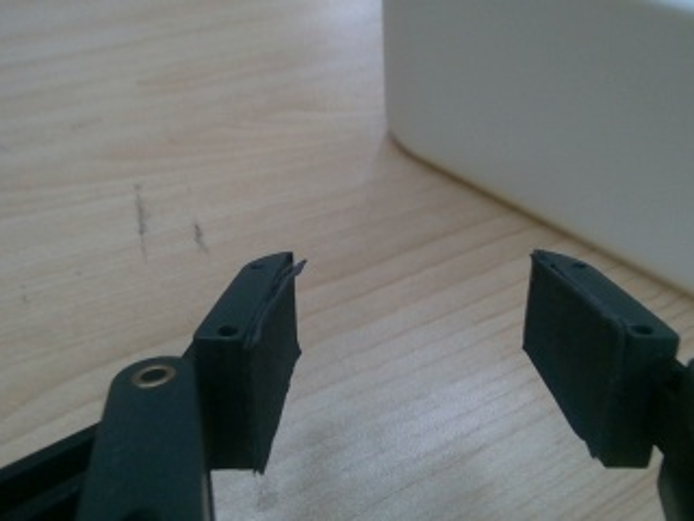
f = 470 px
Q1. Guess how far pixel (276, 461) is from the lens. Report lengths in centimetres.
A1. 13.8 centimeters

Q2. Guess how far pixel (519, 155) is from the lens. Report lengths in centimetres.
A2. 17.6 centimeters

Q3. Guess how far pixel (263, 291) is from the lens. Report lengths in centimetres.
A3. 8.5 centimeters

Q4. Guess how far pixel (610, 422) is from the lens. Report lengths in centimetres.
A4. 7.3 centimeters

Q5. Guess how far pixel (124, 111) is from the lens. Report lengths in centimetres.
A5. 23.8 centimeters

Q6. Guess how far pixel (586, 252) is from the lens. Report lengths in centimetres.
A6. 18.2 centimeters

Q7. what depth is pixel (614, 322) at
Report lengths in centimetres.
A7. 7.2 centimeters

